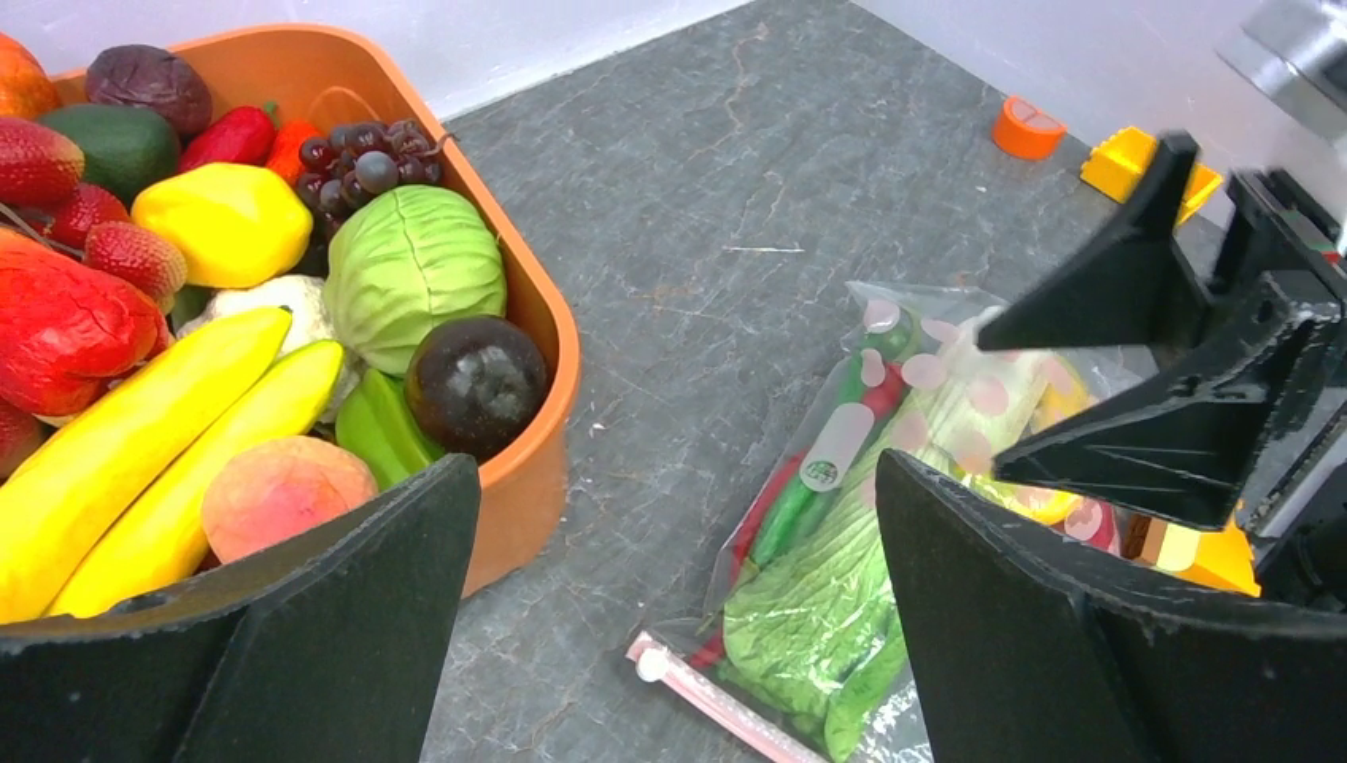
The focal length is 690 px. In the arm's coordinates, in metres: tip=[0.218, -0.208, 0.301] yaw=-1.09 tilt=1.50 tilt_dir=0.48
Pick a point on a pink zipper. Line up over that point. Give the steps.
Pink zipper: at (661, 666)
Going straight down, the gripper lands at: (658, 714)
Offset right in the picture: about 0.001 m
Offset up in the picture: about 0.019 m
Picture right, in the arm's axes = (cos(yaw), sin(yaw)) = (cos(-1.09), sin(-1.09)) = (0.462, -0.887)
Picture up, in the arm's axes = (-sin(yaw), cos(yaw)) = (0.887, 0.462)
Move = offset right * picture right + offset up * picture up = 0.001 * (0.462, -0.887) + 0.019 * (0.887, 0.462) = (0.017, 0.008) m
New position = tip + move = (0.218, -0.208) + (0.017, 0.008) = (0.235, -0.200) m
Length of the move = sqrt(0.017^2 + 0.008^2) = 0.019 m
Lined up before the move (within 0.02 m)? 0.019 < 0.02, so yes
